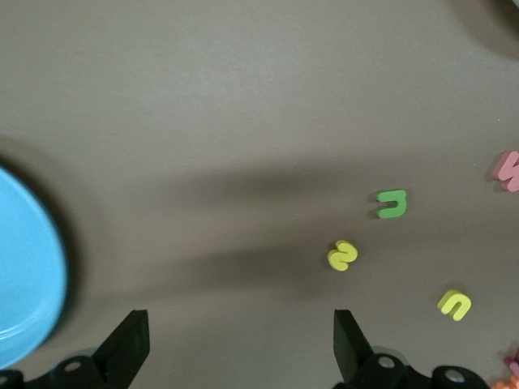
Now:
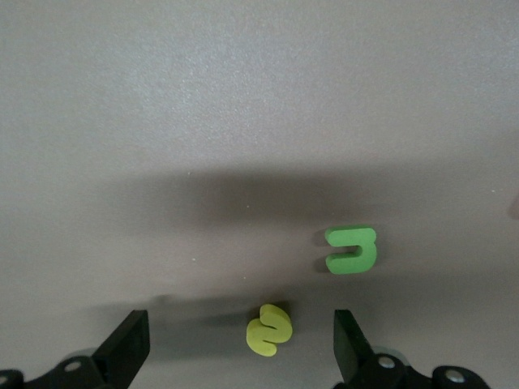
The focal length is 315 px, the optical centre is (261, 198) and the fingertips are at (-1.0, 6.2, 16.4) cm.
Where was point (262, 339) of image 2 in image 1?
[338, 260]
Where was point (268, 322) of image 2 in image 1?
[342, 249]
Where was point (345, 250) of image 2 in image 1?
[387, 204]
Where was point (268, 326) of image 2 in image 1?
[342, 251]
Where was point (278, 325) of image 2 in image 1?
[348, 251]
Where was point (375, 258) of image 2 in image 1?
[405, 208]
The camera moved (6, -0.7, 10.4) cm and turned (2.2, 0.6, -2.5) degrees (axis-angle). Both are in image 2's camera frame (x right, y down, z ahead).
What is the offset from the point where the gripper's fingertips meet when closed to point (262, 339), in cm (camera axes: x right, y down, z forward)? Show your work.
Same point in image 1: (338, 260)
Lens distortion: small
Without the rotation = (338, 260) rotated by (-2.2, -0.6, 2.5) degrees = (332, 276)
Parallax in x = 332 - 262 = 70 px
Pixels from centre = 332 - 261 = 71 px
Depth = (focal length * move right - pixels from centre * move ahead) / parallax = (315 * 6 - 71 * 10.4) / 70 = (1890 - 738.4) / 70 = 1151.6 / 70 = 16.5 cm
Right of the camera = (x - centre x) * depth / focal length = (262 - 261) * 16.5 / 315 = 0.1 cm
Down from the camera = (y - centre y) * depth / focal length = (339 - 198) * 16.5 / 315 = 7.4 cm
Offset = (right, down, depth) - fingertips = (0.1, 7.4, 16.5) - (-1.0, 6.2, 16.4) = (1.1, 1.2, 0.1) cm
Between the fingers? maybe
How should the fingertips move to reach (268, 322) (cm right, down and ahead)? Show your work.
Same point in image 1: (342, 249)
Lens distortion: small
Without the rotation = (342, 249) rotated by (-2.2, -0.6, 2.5) degrees = (336, 265)
Parallax in x = 336 - 268 = 68 px
Pixels from centre = 336 - 261 = 75 px
Depth = (focal length * move right - pixels from centre * move ahead) / parallax = (315 * 6 - 75 * 10.4) / 68 = (1890 - 780) / 68 = 1110 / 68 = 16.3 cm
Right of the camera = (x - centre x) * depth / focal length = (268 - 261) * 16.3 / 315 = 0.4 cm
Down from the camera = (y - centre y) * depth / focal length = (322 - 198) * 16.3 / 315 = 6.4 cm
Offset = (right, down, depth) - fingertips = (0.4, 6.4, 16.3) - (-1.0, 6.2, 16.4) = (1.4, 0.2, -0.1) cm
Between the fingers? yes
